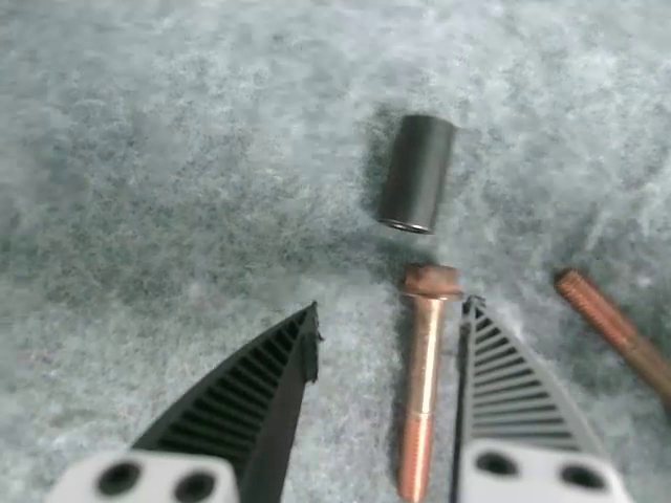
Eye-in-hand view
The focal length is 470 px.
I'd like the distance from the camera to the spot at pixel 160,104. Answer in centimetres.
It's roughly 15.7 cm from the lens.

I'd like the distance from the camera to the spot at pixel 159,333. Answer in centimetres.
It's roughly 15.2 cm from the lens.

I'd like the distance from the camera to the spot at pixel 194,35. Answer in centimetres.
It's roughly 15.9 cm from the lens.

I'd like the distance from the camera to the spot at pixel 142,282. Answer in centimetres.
It's roughly 15.3 cm from the lens.

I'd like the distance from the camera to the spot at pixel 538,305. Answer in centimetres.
It's roughly 15.4 cm from the lens.

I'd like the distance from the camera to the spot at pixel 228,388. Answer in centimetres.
It's roughly 10.1 cm from the lens.

